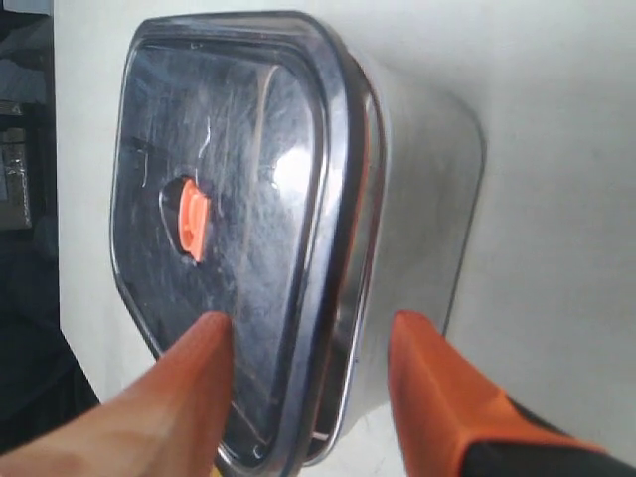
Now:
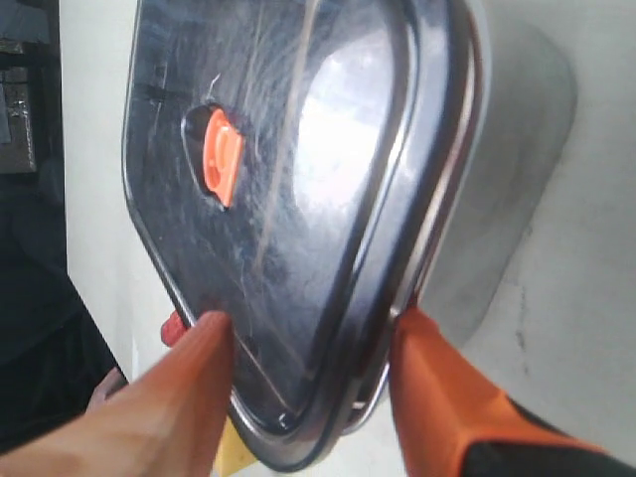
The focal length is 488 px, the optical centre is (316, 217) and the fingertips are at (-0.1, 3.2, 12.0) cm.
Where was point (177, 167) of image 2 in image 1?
[157, 235]
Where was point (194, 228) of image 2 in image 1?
[173, 288]
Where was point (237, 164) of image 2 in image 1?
[205, 223]
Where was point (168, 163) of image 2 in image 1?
[149, 233]
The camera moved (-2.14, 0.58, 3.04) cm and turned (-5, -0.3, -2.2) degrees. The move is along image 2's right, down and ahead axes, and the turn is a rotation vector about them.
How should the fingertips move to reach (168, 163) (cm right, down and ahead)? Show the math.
Match in image 1: (149, 233)
Lens distortion: small
Corrected for the turn = (149, 233) rotated by (5, 0.3, 2.2) degrees = (152, 184)
Disparity in y = 184 - 163 = 21 px
Pixels from centre = 184 - 217 = -33 px
Depth = (focal length · move down - pixels from centre · move ahead) / disparity = (488 · 0.58 - (-33) · 3.04) / 21 = (283.04 - (-100.32)) / 21 = 383.36 / 21 = 18.3 cm
Right of the camera = (x - centre x) · depth / focal length = (168 - 316) · 18.3 / 488 = -5.5 cm
Down from the camera = (y - centre y) · depth / focal length = (163 - 217) · 18.3 / 488 = -2.0 cm
From the fingertips = (right, down, depth) - fingertips = (-5.5, -2.0, 18.3) - (-0.1, 3.2, 12.0) = (-5.4, -5.2, 6.3) cm
Would closing now pinch that exact spot? no
